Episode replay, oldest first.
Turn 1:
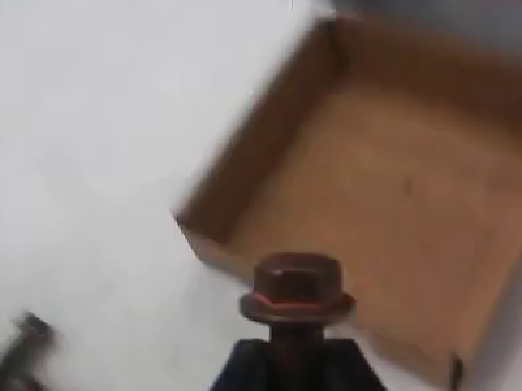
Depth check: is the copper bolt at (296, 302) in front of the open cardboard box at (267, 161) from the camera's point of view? yes
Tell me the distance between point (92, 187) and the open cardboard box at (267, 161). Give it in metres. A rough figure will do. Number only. 0.10
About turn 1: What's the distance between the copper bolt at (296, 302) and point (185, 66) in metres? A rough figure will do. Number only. 0.29
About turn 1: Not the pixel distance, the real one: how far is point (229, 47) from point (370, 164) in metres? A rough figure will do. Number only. 0.12
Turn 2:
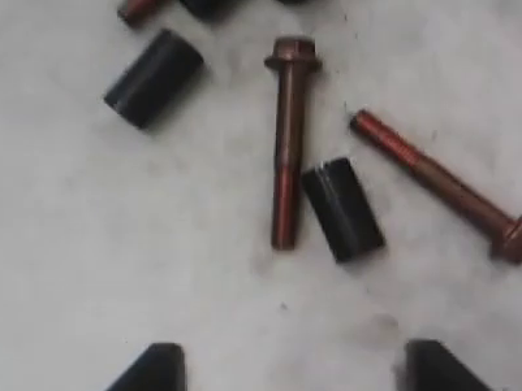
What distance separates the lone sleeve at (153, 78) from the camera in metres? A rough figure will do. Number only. 0.22
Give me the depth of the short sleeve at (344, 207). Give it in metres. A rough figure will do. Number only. 0.21
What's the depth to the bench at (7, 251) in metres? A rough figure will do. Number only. 0.23
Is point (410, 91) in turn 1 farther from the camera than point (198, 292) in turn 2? yes
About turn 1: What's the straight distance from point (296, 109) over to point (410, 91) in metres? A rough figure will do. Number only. 0.06
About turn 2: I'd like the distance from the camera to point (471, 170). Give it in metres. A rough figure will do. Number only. 0.22
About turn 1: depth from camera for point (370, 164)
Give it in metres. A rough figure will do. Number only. 0.32
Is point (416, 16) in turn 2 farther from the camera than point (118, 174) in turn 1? no
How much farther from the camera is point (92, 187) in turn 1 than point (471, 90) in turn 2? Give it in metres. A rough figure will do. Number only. 0.13
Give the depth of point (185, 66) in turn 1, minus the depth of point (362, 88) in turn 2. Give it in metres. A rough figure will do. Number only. 0.16
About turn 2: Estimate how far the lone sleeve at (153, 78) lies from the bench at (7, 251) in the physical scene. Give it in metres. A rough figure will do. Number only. 0.08
